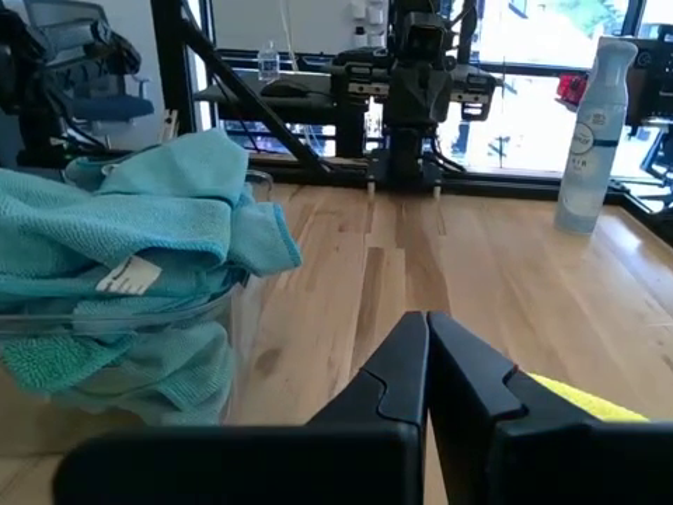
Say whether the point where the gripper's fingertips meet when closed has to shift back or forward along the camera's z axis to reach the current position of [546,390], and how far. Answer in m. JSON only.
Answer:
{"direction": "back", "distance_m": 0.042}

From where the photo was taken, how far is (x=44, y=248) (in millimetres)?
252

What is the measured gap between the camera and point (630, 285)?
0.47m

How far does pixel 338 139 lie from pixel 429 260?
644mm

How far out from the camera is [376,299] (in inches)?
17.68

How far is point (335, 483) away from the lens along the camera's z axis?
0.04 meters

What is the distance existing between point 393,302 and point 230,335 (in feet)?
0.63

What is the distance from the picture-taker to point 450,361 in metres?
0.08

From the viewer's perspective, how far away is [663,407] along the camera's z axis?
312 millimetres

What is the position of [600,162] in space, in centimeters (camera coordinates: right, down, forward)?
(33.7, -11.6, 54.6)

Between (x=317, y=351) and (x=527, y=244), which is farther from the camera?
(x=527, y=244)

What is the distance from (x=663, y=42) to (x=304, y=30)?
6.626 ft

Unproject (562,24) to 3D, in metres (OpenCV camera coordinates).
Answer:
(1.634, -1.648, 3.116)

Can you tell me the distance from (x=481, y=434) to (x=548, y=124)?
11.887ft

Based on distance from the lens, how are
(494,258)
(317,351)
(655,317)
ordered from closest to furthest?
(317,351), (655,317), (494,258)

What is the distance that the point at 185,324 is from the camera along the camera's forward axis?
268mm

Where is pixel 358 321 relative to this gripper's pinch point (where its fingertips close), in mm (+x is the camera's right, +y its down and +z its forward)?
(-2, 44, 307)

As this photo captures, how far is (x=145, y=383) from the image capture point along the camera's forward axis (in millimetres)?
262

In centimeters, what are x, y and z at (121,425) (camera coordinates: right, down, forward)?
(-12.7, 10.3, 28.4)

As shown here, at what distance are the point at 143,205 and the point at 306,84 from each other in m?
1.02

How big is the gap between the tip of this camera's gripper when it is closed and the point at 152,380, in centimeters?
20.4

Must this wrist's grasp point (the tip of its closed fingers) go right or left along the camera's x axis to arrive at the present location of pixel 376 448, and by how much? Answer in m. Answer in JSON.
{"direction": "left", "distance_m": 0.019}

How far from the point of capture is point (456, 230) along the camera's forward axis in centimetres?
60.2

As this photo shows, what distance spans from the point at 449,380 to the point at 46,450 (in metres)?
0.30

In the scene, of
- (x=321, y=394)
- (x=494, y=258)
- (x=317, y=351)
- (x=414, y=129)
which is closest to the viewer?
(x=321, y=394)

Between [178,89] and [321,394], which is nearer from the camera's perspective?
[321,394]
